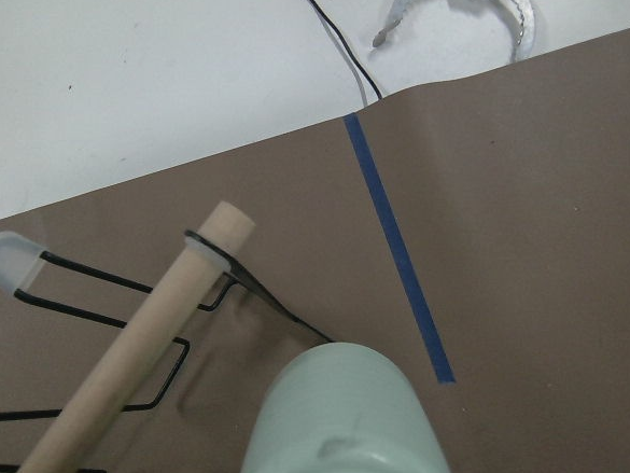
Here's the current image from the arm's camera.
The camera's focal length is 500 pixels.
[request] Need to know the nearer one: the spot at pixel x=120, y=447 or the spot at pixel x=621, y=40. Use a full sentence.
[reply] Of the spot at pixel x=120, y=447 and the spot at pixel x=621, y=40, the one in front from the camera's view is the spot at pixel x=120, y=447.
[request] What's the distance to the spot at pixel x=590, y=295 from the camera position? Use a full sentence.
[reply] Measured from the camera, the spot at pixel x=590, y=295 is 12.6 in away.
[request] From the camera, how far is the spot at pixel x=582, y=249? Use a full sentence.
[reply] The camera sees the spot at pixel x=582, y=249 at a depth of 12.9 in.
